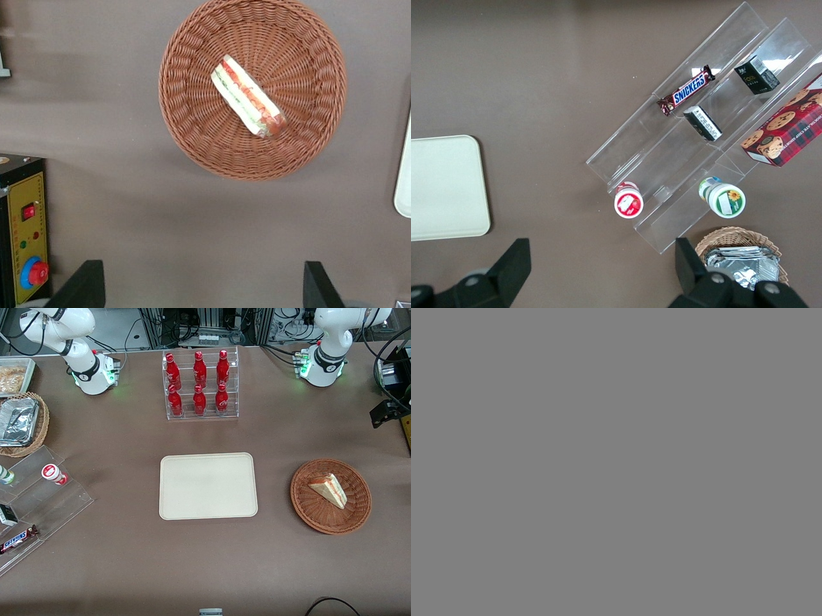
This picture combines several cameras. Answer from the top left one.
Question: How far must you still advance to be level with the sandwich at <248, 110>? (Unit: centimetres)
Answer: About 33.7 cm along the axis.

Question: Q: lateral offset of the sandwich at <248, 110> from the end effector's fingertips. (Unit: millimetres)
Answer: I'd say 38 mm to the right.

